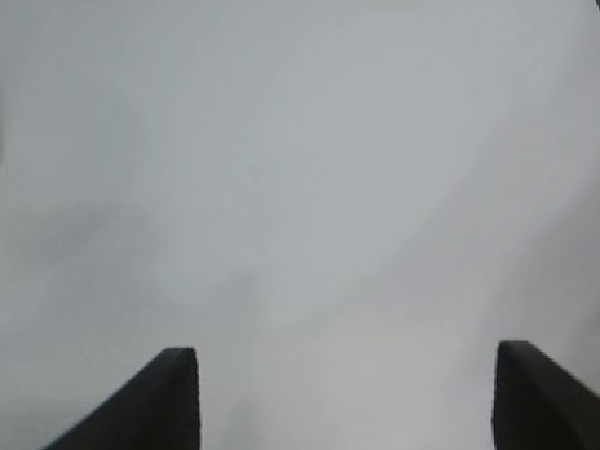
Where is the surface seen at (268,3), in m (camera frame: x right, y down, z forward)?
(-0.028, -0.196, 0.591)

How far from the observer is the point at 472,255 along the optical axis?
404 millimetres

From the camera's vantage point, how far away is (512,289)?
1.268ft

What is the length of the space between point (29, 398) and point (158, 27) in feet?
1.106

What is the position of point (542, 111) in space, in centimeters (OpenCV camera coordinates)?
(17.8, -8.3, 48.2)

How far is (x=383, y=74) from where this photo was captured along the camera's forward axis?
52.0 centimetres

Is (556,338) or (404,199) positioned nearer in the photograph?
(556,338)

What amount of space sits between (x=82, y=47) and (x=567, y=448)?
547mm

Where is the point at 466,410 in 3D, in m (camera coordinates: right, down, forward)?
(0.086, 0.096, 0.341)

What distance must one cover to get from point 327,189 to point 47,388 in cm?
20.6

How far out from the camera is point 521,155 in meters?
0.454

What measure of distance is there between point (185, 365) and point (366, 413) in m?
0.250

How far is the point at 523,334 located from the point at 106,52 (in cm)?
39.5

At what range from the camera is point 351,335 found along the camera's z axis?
37.3cm

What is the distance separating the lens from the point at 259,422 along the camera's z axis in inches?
13.52

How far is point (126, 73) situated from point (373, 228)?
249 mm

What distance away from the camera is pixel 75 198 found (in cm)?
45.2

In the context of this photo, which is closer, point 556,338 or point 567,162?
point 556,338

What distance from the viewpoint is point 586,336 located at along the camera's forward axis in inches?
14.32

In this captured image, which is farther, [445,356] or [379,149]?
[379,149]

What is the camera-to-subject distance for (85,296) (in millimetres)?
401
